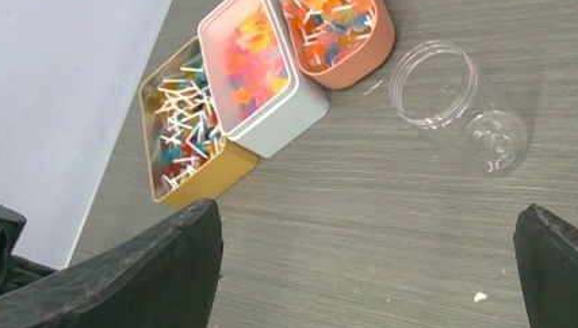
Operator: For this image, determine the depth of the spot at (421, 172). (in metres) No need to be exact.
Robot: 0.51 metres
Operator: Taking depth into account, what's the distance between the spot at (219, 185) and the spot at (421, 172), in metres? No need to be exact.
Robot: 0.25 metres
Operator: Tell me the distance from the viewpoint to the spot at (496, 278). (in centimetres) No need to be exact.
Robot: 44 centimetres
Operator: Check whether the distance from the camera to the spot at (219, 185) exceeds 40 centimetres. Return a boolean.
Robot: true
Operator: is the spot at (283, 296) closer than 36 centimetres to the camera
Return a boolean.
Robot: false
